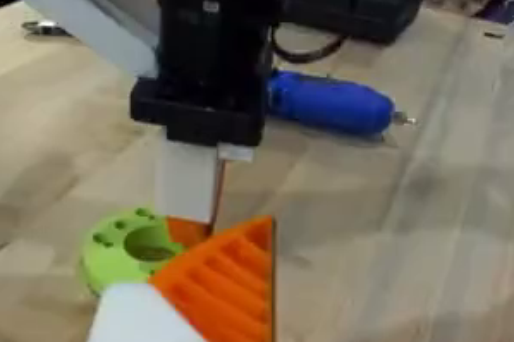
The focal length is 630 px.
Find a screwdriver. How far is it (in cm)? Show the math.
Position in the image: (327, 103)
Endpoints: (338, 130), (346, 81)
Apparent size = sqrt((346 - 338)^2 + (130 - 81)^2) = 50 px
True size ≈ 4.6 cm
Distance from the camera = focal length * true size / apparent size = 630 * 4.6 / 50 = 58.0 cm
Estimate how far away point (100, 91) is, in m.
0.621
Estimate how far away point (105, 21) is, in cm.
30.1
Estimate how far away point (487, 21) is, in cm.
92.1
